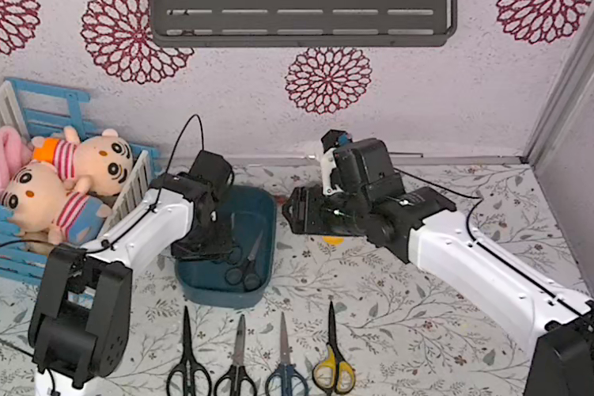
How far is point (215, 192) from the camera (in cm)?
88.5
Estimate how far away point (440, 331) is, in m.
0.990
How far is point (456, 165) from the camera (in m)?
1.248
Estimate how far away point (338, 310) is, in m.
1.019
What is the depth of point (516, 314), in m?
0.533
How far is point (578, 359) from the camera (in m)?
0.475
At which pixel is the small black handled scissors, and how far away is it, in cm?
(251, 280), 104.8 cm
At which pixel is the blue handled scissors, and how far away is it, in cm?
(287, 383), 92.8 cm
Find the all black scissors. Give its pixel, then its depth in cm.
(188, 378), 93.0 cm
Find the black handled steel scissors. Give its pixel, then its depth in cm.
(236, 386), 92.3 cm
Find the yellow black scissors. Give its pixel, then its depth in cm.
(332, 373), 93.5 cm
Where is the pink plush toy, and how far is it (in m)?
(13, 154), 1.059 m
